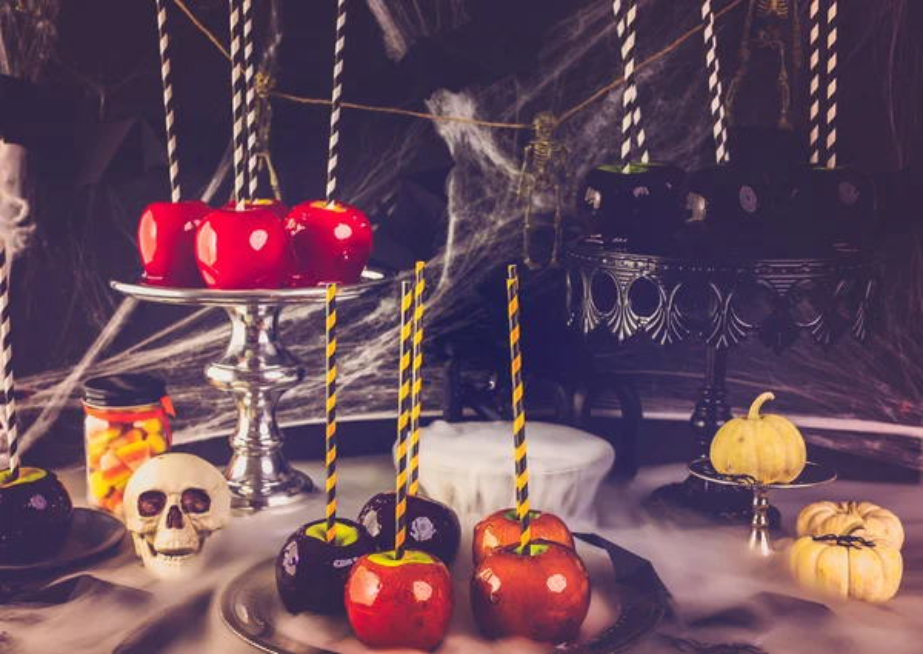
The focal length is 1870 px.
- Looking at this photo, what's the depth of the yellow and black striped straw at (x=519, y=411) in feet?
- 3.9 feet
- From the camera's point of view, is the candy apple on stick at (x=529, y=565) more than 2.1 feet away? (Y/N)
- Y
- Depth estimate for the surface at (x=286, y=122), please. Use feet.
- 5.2 feet
- Looking at this photo, what's the depth of the black metal cake stand at (x=720, y=322) in feet?
- 4.3 feet
